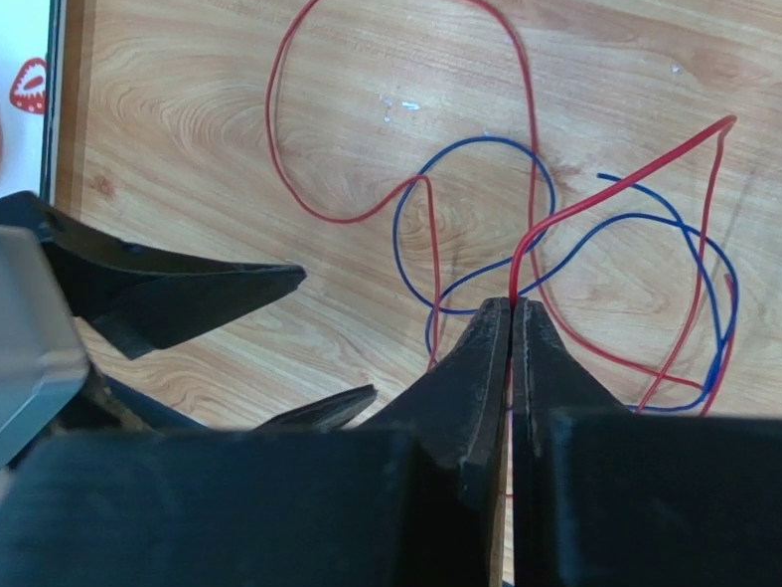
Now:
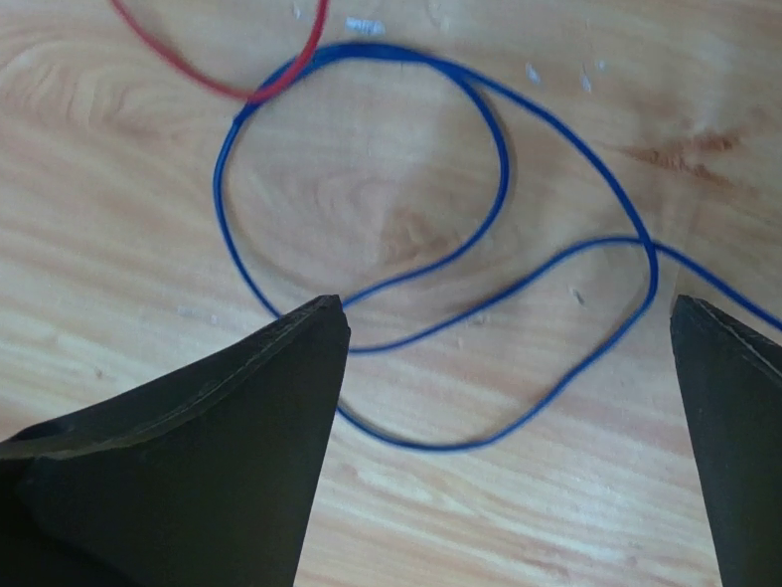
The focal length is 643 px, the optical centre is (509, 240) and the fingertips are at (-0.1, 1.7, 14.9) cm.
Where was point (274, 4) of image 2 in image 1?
[370, 93]
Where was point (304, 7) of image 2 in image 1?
[384, 96]
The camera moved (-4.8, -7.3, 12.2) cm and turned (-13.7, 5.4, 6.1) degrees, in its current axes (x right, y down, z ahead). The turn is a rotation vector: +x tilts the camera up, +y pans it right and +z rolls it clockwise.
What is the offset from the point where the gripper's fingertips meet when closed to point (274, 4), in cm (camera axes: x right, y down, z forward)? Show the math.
Same point in image 1: (370, 93)
Lens distortion: small
With the camera's turn undone = (370, 93) rotated by (13.7, -5.4, -6.1) degrees = (264, -67)
Shift in y = -67 - 4 = -71 px
Pixels from centre = -67 - 240 = -307 px
Depth = (focal length × move down - pixels from centre × move ahead) / shift = (643 × (-7.3) - (-307) × 12.2) / (-71) = (-4693.9 - (-3745.4)) / (-71) = -948.5 / (-71) = 13.4 cm
Right of the camera = (x - centre x) × depth / focal length = (274 - 509) × 13.4 / 643 = -4.9 cm
Down from the camera = (y - centre y) × depth / focal length = (4 - 240) × 13.4 / 643 = -4.9 cm
Offset = (right, down, depth) - fingertips = (-4.9, -4.9, 13.4) - (-0.1, 1.7, 14.9) = (-4.8, -6.6, -1.5) cm
Would closing now pinch that exact spot? no
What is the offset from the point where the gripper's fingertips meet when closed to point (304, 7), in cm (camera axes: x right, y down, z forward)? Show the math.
Same point in image 1: (384, 96)
Lens distortion: small
With the camera's turn undone = (384, 96) rotated by (13.7, -5.4, -6.1) degrees = (280, -64)
Shift in y = -64 - 7 = -71 px
Pixels from centre = -64 - 240 = -304 px
Depth = (focal length × move down - pixels from centre × move ahead) / shift = (643 × (-7.3) - (-304) × 12.2) / (-71) = (-4693.9 - (-3708.8)) / (-71) = -985.1 / (-71) = 13.9 cm
Right of the camera = (x - centre x) × depth / focal length = (304 - 509) × 13.9 / 643 = -4.4 cm
Down from the camera = (y - centre y) × depth / focal length = (7 - 240) × 13.9 / 643 = -5.0 cm
Offset = (right, down, depth) - fingertips = (-4.4, -5.0, 13.9) - (-0.1, 1.7, 14.9) = (-4.3, -6.7, -1.0) cm
Would closing now pinch that exact spot? no
